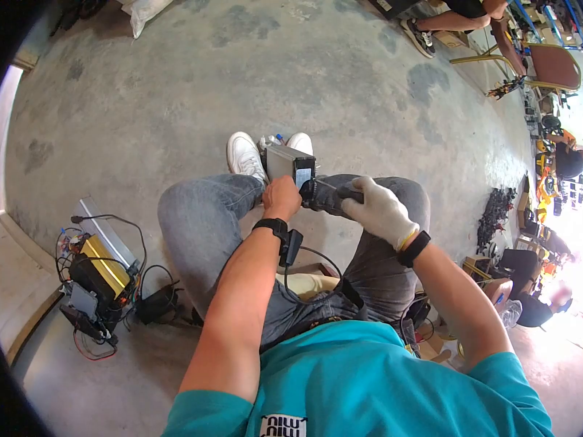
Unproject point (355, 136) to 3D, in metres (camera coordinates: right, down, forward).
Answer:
(0.244, -0.323, 0.806)

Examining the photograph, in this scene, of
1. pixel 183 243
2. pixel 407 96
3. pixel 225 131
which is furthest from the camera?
pixel 407 96

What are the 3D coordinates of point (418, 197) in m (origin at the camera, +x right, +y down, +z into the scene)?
(0.264, -0.045, 0.414)

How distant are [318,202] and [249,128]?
1.145ft

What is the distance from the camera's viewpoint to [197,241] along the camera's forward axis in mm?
298

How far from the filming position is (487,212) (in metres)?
1.004

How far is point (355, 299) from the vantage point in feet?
1.376

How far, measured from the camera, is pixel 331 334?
312mm

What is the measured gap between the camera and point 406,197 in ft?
1.349

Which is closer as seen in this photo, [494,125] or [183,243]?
[183,243]

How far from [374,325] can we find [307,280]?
23.4cm

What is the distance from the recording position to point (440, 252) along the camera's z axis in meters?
0.284

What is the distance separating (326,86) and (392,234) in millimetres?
638

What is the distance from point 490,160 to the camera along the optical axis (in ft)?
3.109

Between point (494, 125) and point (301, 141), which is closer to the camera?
point (301, 141)

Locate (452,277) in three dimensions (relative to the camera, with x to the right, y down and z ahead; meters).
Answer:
(0.234, 0.089, 0.259)

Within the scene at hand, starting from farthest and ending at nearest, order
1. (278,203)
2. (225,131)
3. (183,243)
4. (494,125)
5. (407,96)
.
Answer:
1. (494,125)
2. (407,96)
3. (225,131)
4. (278,203)
5. (183,243)

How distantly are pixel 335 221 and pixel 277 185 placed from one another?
491 mm

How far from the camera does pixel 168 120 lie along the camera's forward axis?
62.3 centimetres

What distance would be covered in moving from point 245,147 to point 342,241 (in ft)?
1.734

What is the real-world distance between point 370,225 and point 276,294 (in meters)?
0.207

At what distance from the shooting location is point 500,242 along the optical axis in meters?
1.086

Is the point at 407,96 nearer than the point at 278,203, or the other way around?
the point at 278,203
